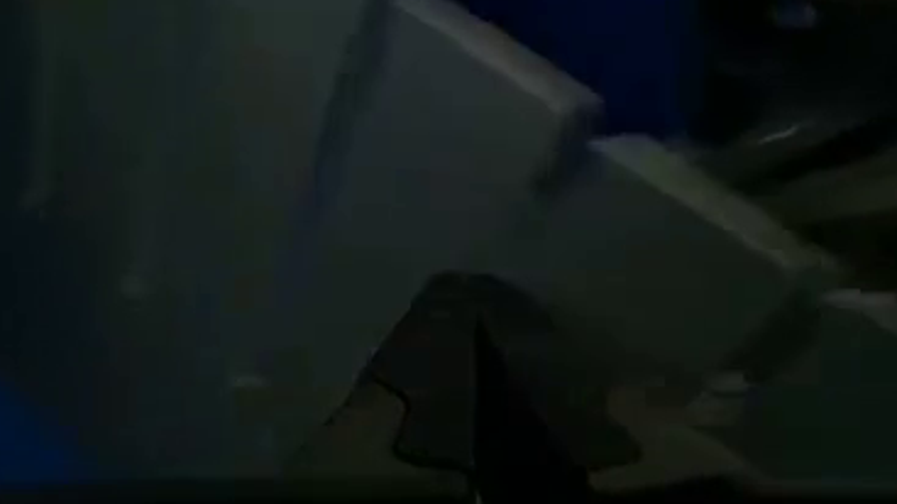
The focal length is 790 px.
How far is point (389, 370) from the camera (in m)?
0.074
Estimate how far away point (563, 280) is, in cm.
11.3
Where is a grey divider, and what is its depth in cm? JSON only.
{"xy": [666, 267], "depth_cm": 10.5}
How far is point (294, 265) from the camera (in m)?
0.138
